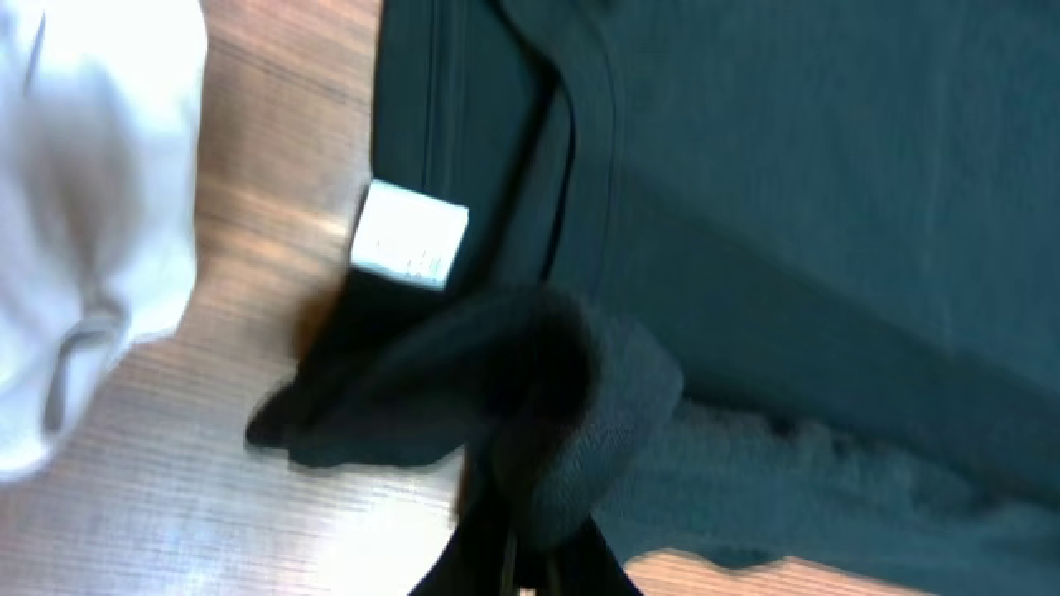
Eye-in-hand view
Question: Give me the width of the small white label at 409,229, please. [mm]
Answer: Measured across, the small white label at 409,229 comes to 33 millimetres.

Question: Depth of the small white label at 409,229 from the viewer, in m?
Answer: The small white label at 409,229 is at a depth of 0.182 metres.

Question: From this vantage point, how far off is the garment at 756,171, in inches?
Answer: The garment at 756,171 has a depth from the camera of 8.9 inches.

